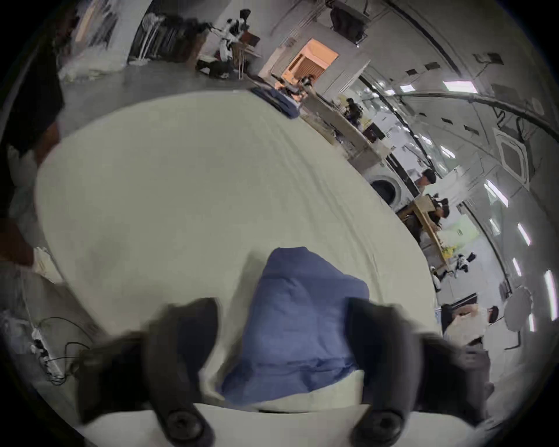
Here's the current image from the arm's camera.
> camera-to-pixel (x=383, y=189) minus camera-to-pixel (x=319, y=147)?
Around 29.3 inches
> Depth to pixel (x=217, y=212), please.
Around 8.8 inches
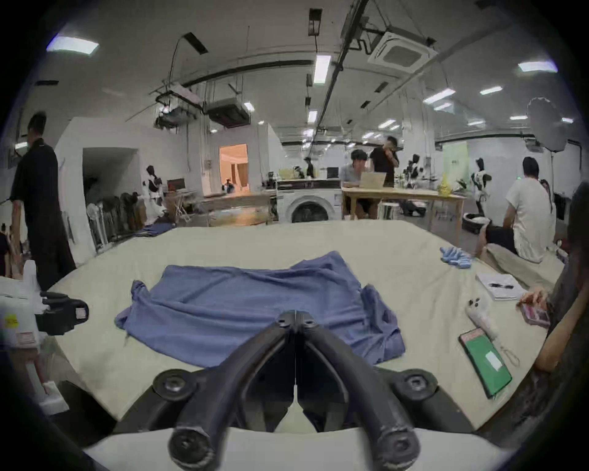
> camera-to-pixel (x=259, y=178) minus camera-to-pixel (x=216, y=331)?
Around 229.4 inches
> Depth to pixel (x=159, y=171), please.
Around 161.2 inches
